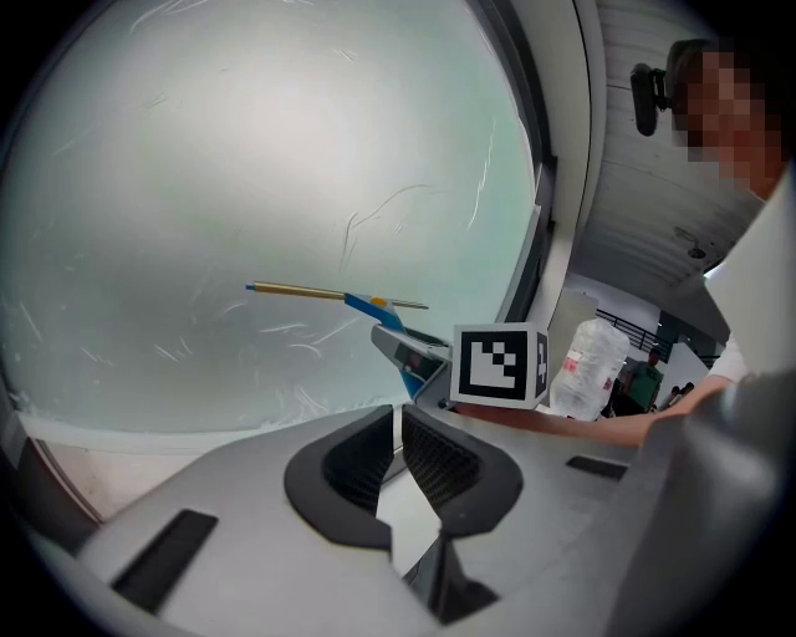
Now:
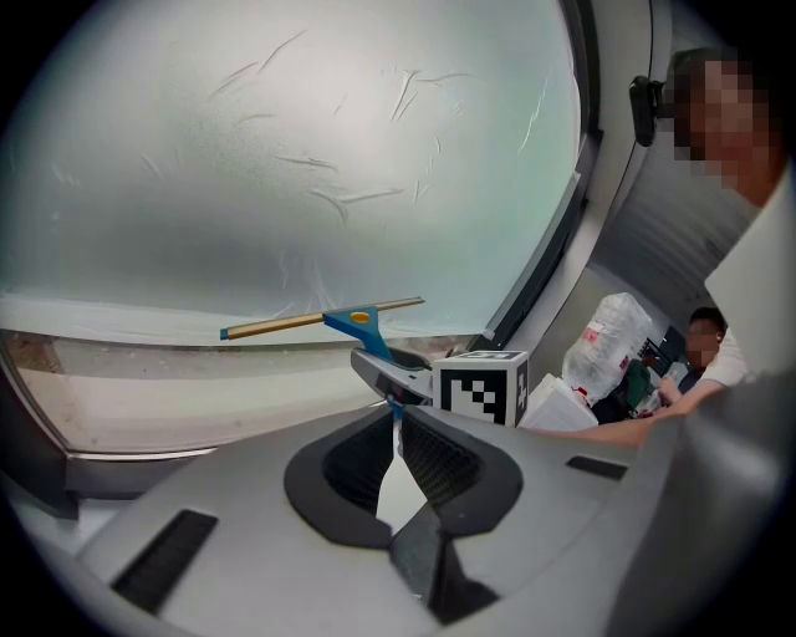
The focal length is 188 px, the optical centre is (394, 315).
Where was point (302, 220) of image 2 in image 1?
[286, 364]
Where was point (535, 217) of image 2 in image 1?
[499, 265]
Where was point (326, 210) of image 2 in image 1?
[302, 352]
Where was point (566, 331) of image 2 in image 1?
[555, 351]
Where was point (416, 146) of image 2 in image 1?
[365, 279]
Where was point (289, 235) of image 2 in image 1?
[278, 376]
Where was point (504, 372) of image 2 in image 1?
moved
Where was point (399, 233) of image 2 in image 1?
[365, 344]
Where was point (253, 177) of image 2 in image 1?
[243, 348]
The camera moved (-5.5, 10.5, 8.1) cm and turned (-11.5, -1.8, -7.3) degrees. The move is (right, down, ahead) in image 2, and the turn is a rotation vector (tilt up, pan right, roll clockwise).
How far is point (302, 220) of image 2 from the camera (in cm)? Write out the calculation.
In image 1: (286, 364)
Lens distortion: too large to triangulate
Depth by eye: about 18.3 cm
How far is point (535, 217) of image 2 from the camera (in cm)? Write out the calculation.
In image 1: (499, 265)
Lens distortion: too large to triangulate
Depth by eye: about 64.6 cm
